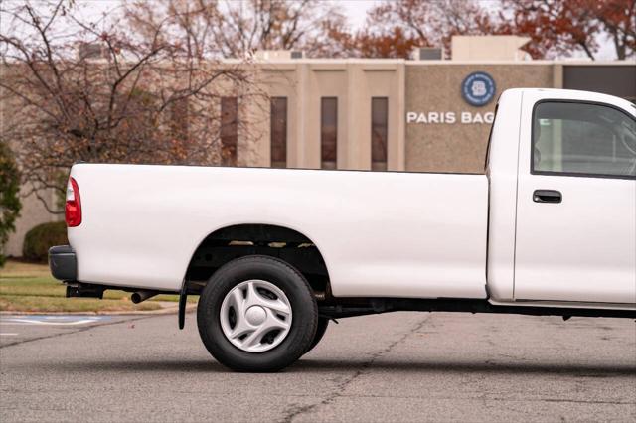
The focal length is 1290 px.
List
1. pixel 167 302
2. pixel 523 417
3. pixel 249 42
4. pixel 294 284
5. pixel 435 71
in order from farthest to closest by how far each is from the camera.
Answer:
1. pixel 249 42
2. pixel 435 71
3. pixel 167 302
4. pixel 294 284
5. pixel 523 417

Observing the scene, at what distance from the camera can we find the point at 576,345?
13.5 metres

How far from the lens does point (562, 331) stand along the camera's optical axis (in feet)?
52.9

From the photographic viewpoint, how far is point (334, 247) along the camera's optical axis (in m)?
9.55

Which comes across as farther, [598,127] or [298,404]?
[598,127]

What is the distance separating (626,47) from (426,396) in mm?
52649

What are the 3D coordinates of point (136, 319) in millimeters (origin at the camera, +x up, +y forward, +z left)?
(-1560, 18719, 2624)

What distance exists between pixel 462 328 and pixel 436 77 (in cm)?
3491

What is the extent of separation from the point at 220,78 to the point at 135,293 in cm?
2824

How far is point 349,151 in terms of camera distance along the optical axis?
51.2 meters

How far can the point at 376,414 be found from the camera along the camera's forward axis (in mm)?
7418

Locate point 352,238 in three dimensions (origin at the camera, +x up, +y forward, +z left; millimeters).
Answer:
(-201, 9539, -253)

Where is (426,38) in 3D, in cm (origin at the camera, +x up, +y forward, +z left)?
(861, 6425, -540)

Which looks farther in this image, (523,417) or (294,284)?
(294,284)

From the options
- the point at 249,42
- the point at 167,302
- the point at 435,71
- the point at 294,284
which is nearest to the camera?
the point at 294,284

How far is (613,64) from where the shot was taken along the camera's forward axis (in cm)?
4900

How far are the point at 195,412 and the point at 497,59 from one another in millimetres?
45100

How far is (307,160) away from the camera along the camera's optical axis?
5166 cm

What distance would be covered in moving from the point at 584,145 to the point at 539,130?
37 centimetres

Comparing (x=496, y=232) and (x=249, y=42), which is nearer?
(x=496, y=232)

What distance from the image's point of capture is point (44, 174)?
36.7m

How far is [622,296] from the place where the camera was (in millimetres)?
9469

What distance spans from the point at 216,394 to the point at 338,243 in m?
1.80
